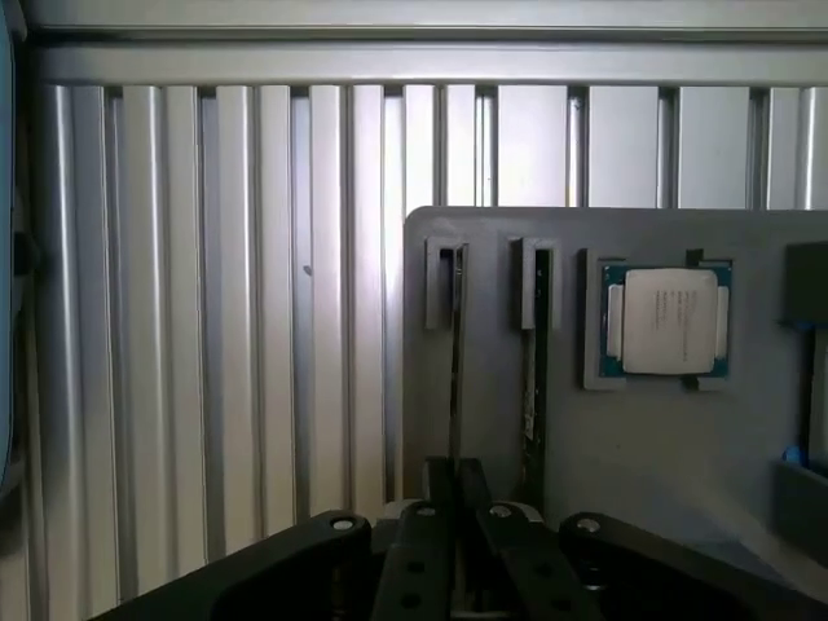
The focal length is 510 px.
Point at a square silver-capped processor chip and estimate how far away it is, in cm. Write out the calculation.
Position in the image: (670, 303)
Edges: (670, 268), (670, 374)
Span in pixels = 374 - 268 = 106 px
True span: about 4.3 cm
Depth = focal length * true span / span in pixels = 510 * 4.3 / 106 = 20.7 cm
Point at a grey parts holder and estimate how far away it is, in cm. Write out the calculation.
Position in the image: (670, 458)
Edges: (405, 382), (800, 388)
Span in pixels = sqrt((800 - 405)^2 + (388 - 382)^2) = 395 px
True span: about 17.1 cm
Depth = focal length * true span / span in pixels = 510 * 17.1 / 395 = 22.1 cm
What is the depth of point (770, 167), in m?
0.220
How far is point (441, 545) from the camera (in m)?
0.094
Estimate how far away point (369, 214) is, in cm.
22.1
